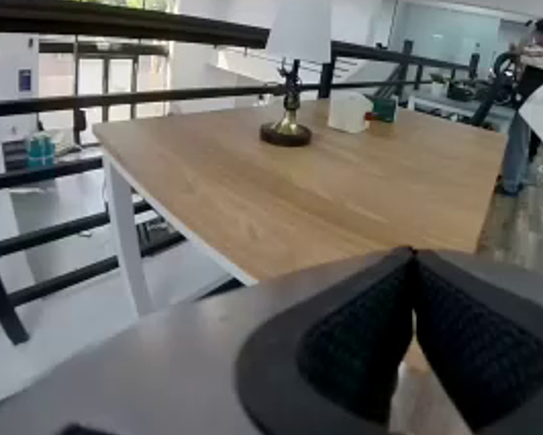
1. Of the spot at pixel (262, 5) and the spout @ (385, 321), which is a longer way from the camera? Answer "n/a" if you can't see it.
n/a
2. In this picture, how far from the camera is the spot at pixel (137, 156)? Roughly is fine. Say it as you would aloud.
sixty-three centimetres
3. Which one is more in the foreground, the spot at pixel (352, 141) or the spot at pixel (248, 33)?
the spot at pixel (352, 141)
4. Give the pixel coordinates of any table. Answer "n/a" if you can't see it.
(339, 180)
